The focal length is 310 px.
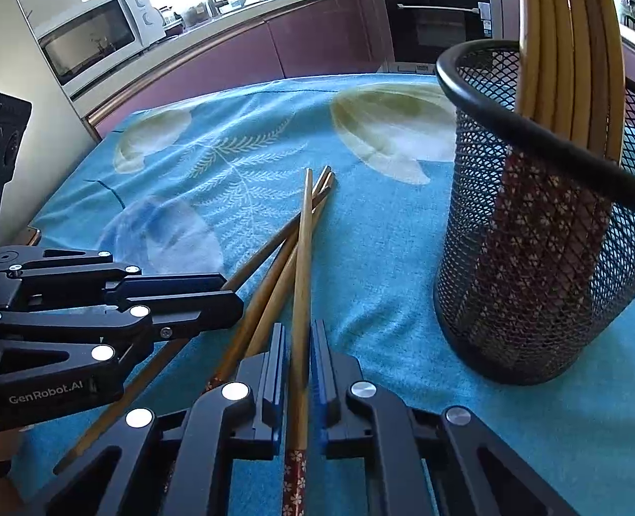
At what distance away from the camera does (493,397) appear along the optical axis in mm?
94

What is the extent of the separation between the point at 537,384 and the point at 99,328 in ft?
0.53

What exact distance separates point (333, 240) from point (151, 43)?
951 millimetres

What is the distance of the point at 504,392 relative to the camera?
94 mm

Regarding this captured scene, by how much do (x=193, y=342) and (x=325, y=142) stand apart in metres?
0.16

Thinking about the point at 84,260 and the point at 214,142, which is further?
the point at 214,142

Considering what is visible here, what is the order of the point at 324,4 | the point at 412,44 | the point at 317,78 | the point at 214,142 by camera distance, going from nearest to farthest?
1. the point at 214,142
2. the point at 317,78
3. the point at 324,4
4. the point at 412,44

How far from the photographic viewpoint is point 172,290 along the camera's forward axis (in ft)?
0.42

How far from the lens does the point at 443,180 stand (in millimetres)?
168

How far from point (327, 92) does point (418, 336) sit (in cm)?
21.9

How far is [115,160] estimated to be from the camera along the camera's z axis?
309mm

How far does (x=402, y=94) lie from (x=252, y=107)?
5.40 inches

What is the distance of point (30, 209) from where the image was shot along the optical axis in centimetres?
31.8

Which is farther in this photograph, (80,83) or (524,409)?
(80,83)

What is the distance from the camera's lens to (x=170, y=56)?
0.57 metres

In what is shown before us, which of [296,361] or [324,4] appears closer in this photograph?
[296,361]

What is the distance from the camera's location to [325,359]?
93 millimetres

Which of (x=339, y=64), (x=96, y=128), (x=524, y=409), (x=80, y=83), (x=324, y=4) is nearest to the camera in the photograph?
(x=524, y=409)

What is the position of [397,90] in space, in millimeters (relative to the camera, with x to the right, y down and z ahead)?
(69, -138, 223)

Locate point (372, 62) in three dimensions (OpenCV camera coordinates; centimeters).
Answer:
(40.5, -136.0, 182.3)

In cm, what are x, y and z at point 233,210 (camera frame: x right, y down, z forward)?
(-5.4, -3.1, 19.1)

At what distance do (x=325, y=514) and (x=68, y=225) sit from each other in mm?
340

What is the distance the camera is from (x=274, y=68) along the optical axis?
3.070 ft
